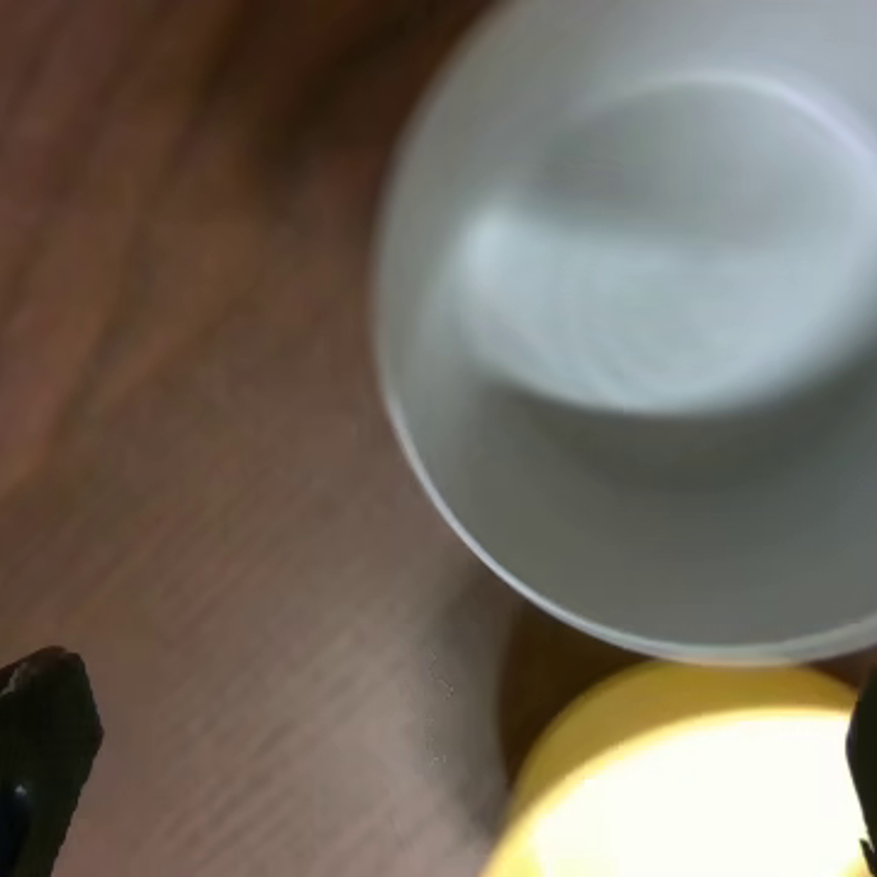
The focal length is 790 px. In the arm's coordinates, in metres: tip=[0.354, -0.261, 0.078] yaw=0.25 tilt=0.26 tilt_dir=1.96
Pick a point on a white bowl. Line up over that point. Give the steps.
White bowl: at (768, 271)
Spot straight below the gripper: (477, 525)
Gap right in the picture ≈ 0.061 m
Gap up in the picture ≈ 0.057 m
Picture right, in the arm's axes = (cos(yaw), sin(yaw)) = (cos(0.25), sin(0.25)) = (0.969, 0.247)
Picture up, in the arm's axes = (-sin(yaw), cos(yaw)) = (-0.247, 0.969)
Move = gap right × picture right + gap up × picture up = 0.061 × (0.969, 0.247) + 0.057 × (-0.247, 0.969) = (0.045, 0.070) m
Goal = tip + move = (0.354, -0.261) + (0.045, 0.070) = (0.399, -0.191) m
Distance to move = √(0.045² + 0.070²) = 0.083 m
Lined up to begin with (within 0.02 m)? 0.083 ≥ 0.02, so no
